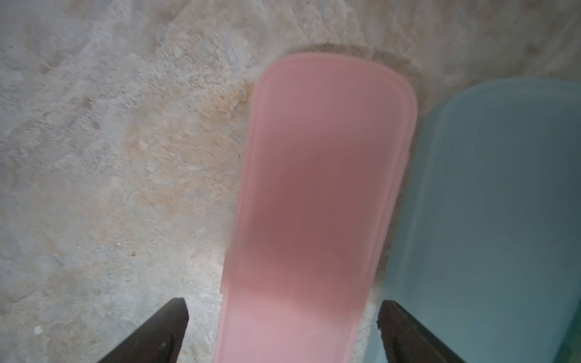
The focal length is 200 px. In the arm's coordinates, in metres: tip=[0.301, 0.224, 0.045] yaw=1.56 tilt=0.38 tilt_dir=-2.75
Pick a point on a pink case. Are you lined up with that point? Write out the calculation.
Pink case: pixel (313, 188)
Going straight down, the gripper lands at: (290, 277)
Error right in the picture ≈ 0.013 m
Error up in the picture ≈ 0.049 m
Picture right, in the arm's axes = (cos(yaw), sin(yaw)) = (cos(1.56), sin(1.56)) = (0.011, 1.000)
Picture up, in the arm's axes = (-sin(yaw), cos(yaw)) = (-1.000, 0.011)
Move = error right × picture right + error up × picture up = 0.013 × (0.011, 1.000) + 0.049 × (-1.000, 0.011) = (-0.049, 0.014) m
Target = tip + move = (0.301, 0.224) + (-0.049, 0.014) = (0.252, 0.238) m
Distance to move = √((-0.049)² + 0.014²) = 0.051 m
Lined up (within 0.02 m)? 0.051 ≥ 0.02, so no
